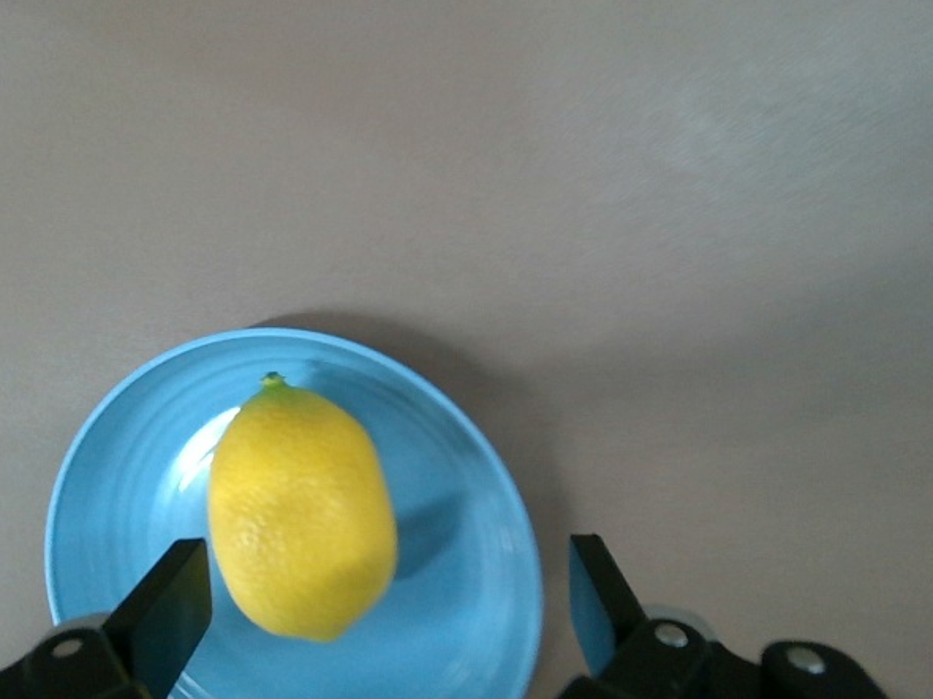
**Which side border of the image, right or left, has less space between it and the lemon at pixel (302,514)?**
Left.

**Suppose a robot must pull the lemon at pixel (302,514), not push it, so it ends up further off-centre in the image. Which side of the lemon at pixel (302,514) should the gripper hold, left or right?**
Left.

